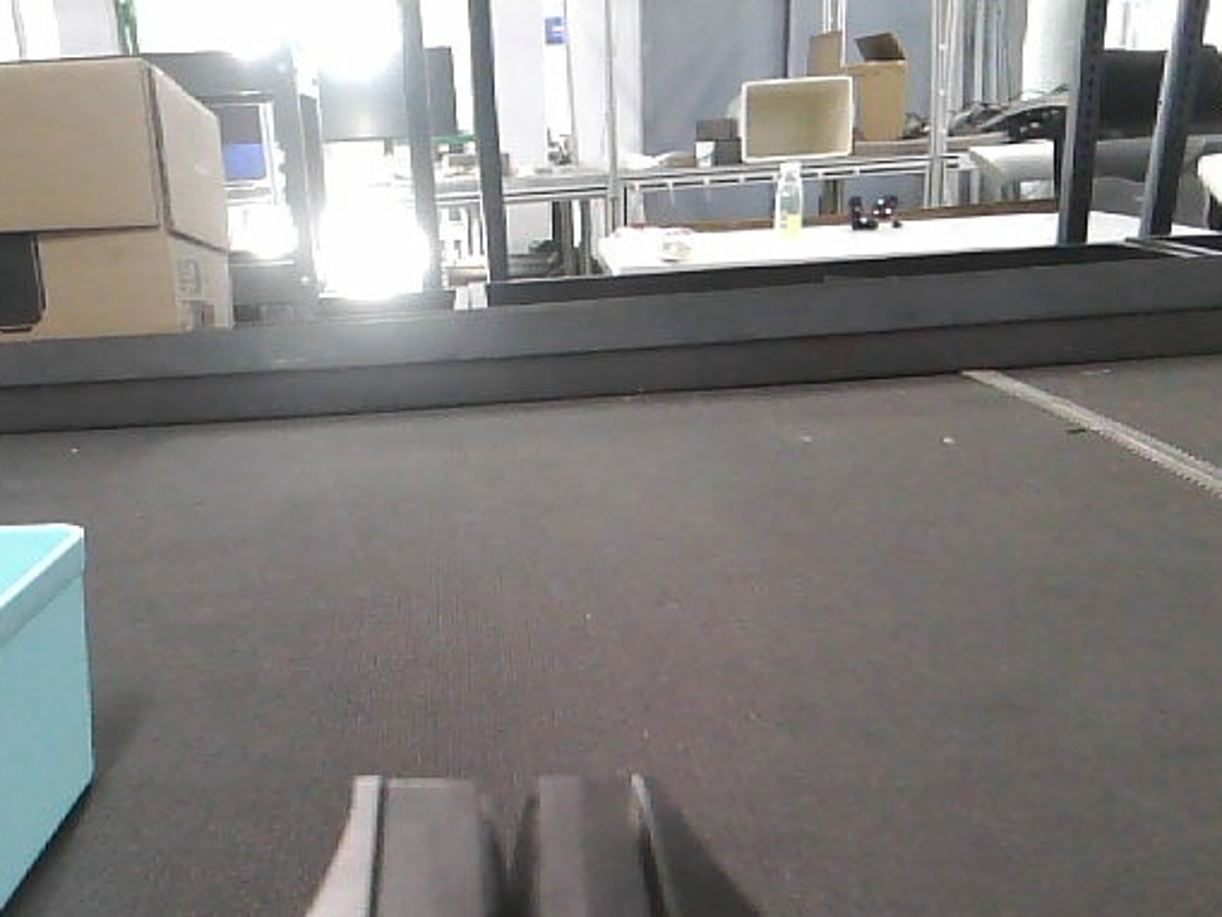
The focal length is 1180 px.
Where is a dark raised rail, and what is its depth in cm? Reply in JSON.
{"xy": [505, 346], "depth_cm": 96.9}
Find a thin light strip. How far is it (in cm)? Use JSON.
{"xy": [1127, 438], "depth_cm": 79.7}
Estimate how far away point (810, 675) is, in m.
0.50
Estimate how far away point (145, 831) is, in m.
0.41
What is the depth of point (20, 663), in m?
0.39
